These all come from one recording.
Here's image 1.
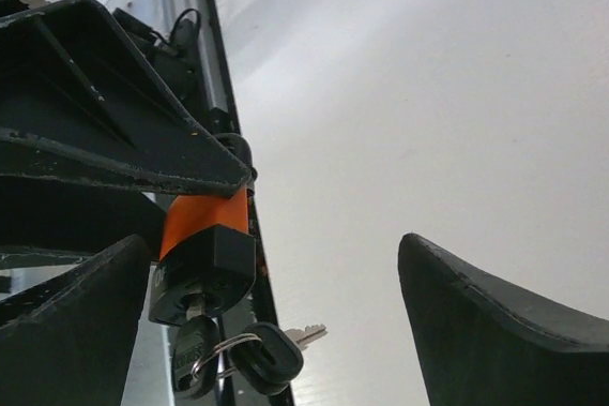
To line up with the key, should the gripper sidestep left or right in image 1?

left

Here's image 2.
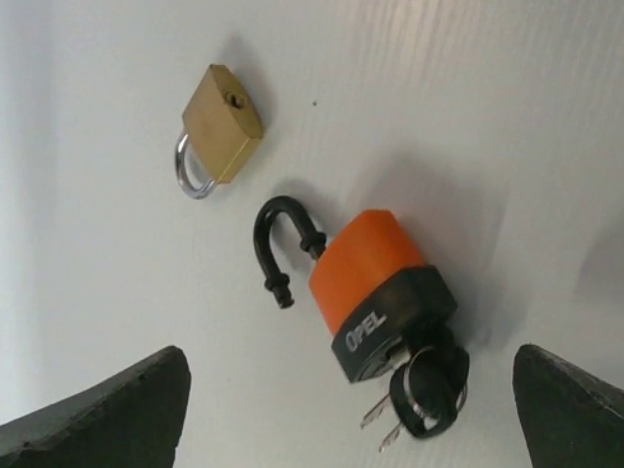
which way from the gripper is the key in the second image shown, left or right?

right

